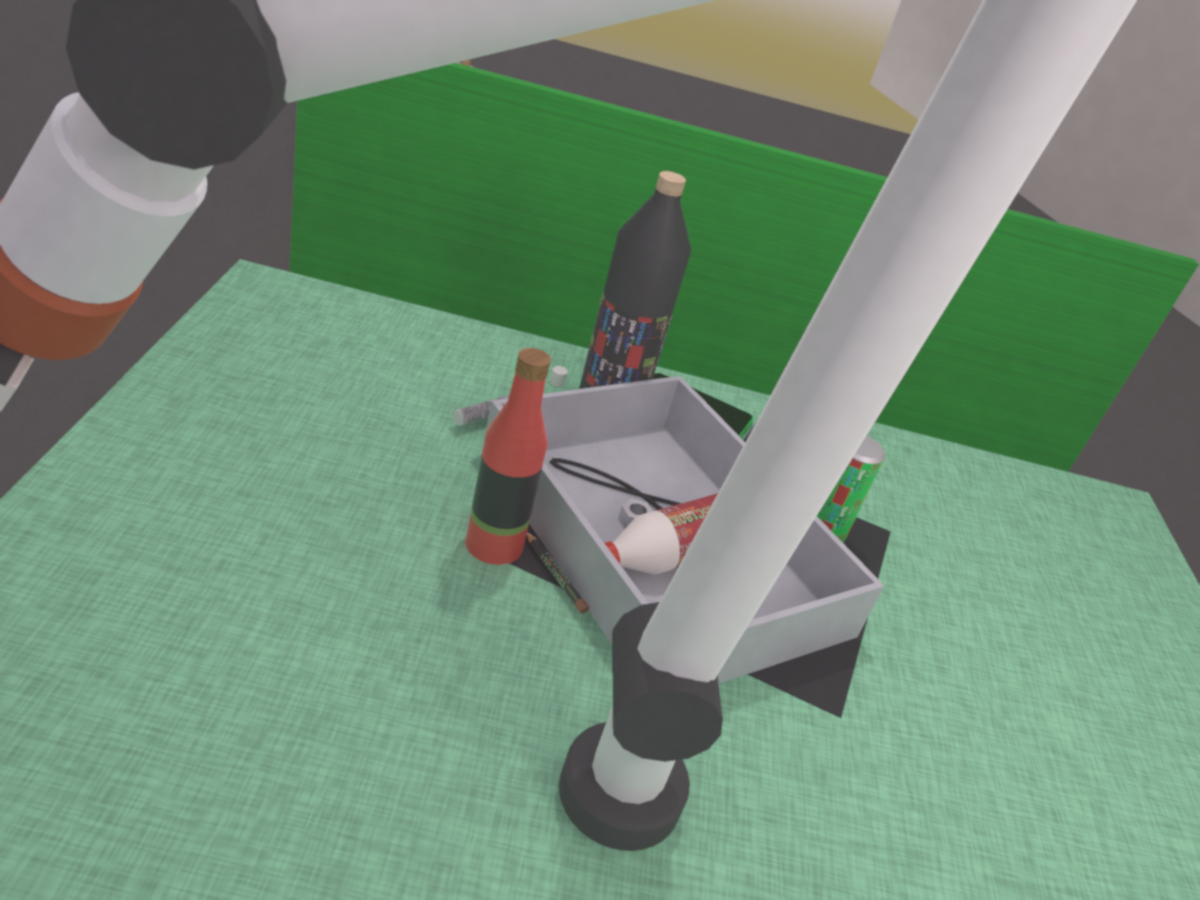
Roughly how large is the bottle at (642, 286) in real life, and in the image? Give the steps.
True size ~ 25.8 cm
Opposite edges: (618, 383), (672, 172)
Apparent size = sqrt((672 - 618)**2 + (383 - 172)**2) = 218 px
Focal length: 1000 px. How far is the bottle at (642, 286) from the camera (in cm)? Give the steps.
Depth = focal length * true size / apparent size = 1000 * 25.8 / 218 = 118.3 cm
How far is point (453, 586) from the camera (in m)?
0.978
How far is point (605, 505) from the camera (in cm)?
112.3
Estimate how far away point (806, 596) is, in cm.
107.6
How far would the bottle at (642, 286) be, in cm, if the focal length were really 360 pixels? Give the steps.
Depth = focal length * true size / apparent size = 360 * 25.8 / 218 = 42.6 cm
